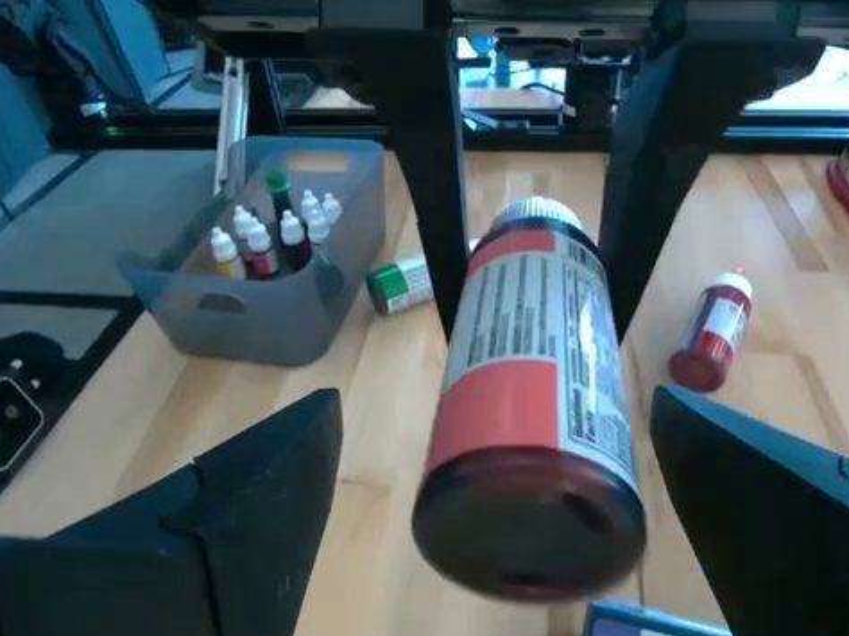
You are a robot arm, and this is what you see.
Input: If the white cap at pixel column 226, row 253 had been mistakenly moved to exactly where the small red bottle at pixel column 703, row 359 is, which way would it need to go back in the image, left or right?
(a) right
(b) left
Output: (b)
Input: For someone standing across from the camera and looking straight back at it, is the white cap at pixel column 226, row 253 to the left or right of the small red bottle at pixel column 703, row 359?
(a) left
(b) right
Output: (b)
